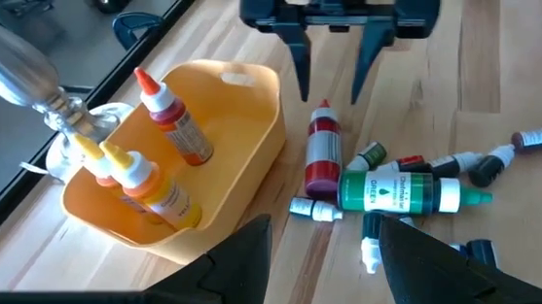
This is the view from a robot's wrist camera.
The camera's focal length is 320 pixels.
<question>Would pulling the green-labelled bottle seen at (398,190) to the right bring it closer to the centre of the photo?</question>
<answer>no</answer>
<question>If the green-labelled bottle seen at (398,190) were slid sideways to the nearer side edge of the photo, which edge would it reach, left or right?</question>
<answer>right</answer>
